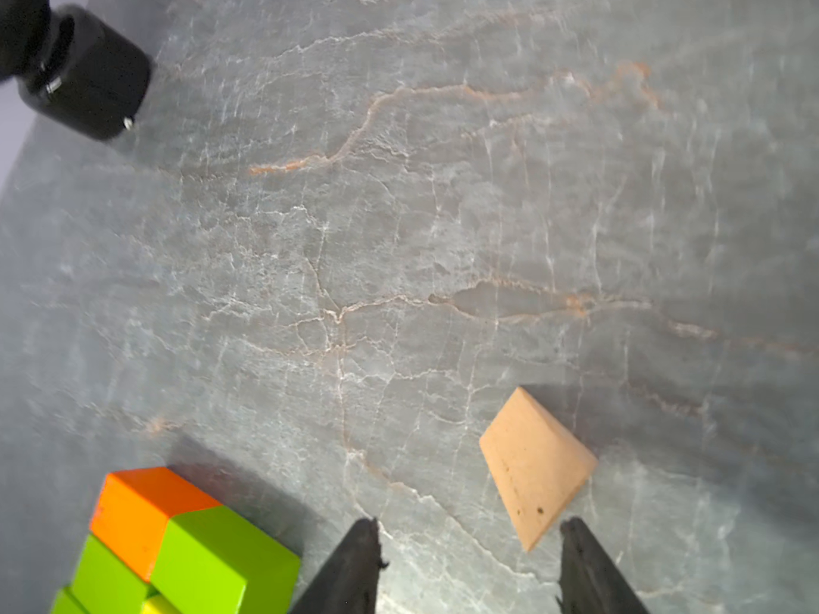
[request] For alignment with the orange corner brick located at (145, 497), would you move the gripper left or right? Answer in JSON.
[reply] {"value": "left"}
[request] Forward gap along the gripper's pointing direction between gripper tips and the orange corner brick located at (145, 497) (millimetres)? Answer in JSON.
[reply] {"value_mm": 85}
